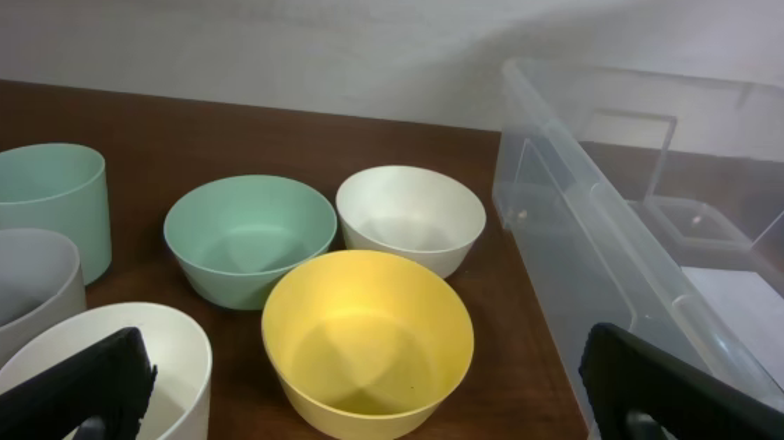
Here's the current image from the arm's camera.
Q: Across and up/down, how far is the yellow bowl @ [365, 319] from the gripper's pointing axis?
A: The sideways and vertical offset from the gripper's axis to the yellow bowl @ [365, 319] is 0.4 centimetres left and 14.2 centimetres down.
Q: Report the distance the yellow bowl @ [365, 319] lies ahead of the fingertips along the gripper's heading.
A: The forward offset of the yellow bowl @ [365, 319] from the gripper's fingertips along the tool axis is 16.7 centimetres.
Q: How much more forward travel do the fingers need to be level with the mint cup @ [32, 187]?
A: The fingertips would draw even with the mint cup @ [32, 187] after a forward move of 20.9 centimetres.
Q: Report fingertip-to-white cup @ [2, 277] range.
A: The gap between the jaw tips and the white cup @ [2, 277] is about 24.3 centimetres.
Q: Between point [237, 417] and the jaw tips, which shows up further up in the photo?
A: The jaw tips are further up in the photo.
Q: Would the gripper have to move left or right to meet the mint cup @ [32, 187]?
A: Relative to my fingers, the mint cup @ [32, 187] is on my left.
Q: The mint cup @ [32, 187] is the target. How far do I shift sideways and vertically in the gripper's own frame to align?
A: To line the gripper up with the mint cup @ [32, 187] in its own frame, it should move 23.6 centimetres left and 6.4 centimetres down.
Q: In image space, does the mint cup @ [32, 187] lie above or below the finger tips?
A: In the photo, the mint cup @ [32, 187] is above the finger tips.
